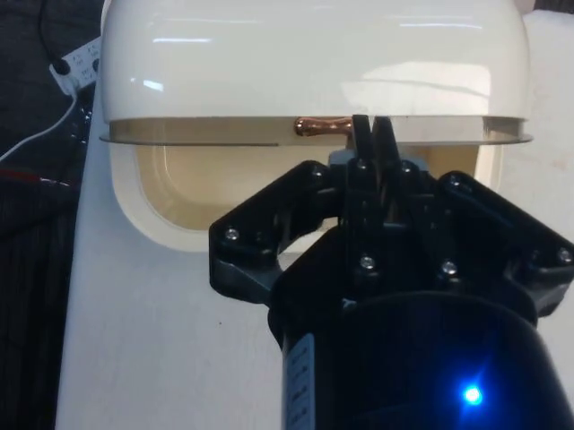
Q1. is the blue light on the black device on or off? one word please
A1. on

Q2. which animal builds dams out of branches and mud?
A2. the beaver

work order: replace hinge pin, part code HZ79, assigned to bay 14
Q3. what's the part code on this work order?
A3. HZ79

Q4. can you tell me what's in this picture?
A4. a black robot gripper is reaching toward the copper handle on the lid of a cream-colored rounded container on a white table.

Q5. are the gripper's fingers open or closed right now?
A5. closed, or nearly so

Q6. From this vantage point, how far off is the white power strip @ (77, 63), in meters?
A6. 1.343 metres

Q7. distance camera the spot at pixel (200, 175)
I need it in meters.
A7. 0.637 metres

